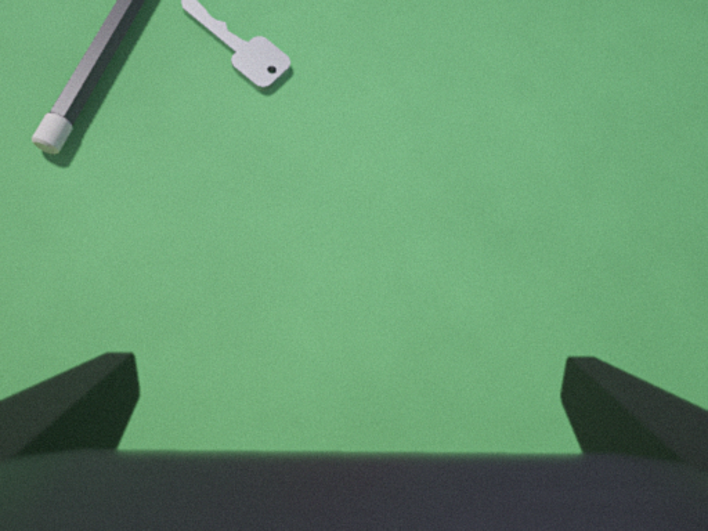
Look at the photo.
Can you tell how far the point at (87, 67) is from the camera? 209 millimetres.
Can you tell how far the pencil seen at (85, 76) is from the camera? 207 millimetres.
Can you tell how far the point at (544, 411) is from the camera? 214 millimetres.
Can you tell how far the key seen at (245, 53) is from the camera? 229 millimetres.
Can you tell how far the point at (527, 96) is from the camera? 254 millimetres.
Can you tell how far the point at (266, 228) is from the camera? 213 millimetres.
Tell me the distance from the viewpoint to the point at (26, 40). 217 millimetres.
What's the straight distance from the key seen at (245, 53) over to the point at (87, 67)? 59 millimetres.
